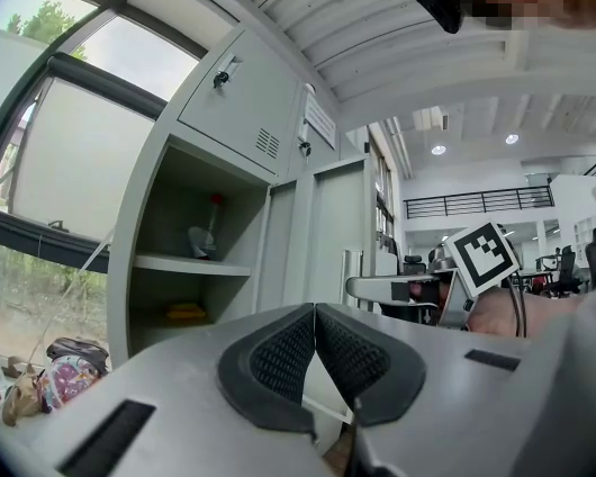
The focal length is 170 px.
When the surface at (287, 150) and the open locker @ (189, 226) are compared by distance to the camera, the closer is the surface at (287, 150).
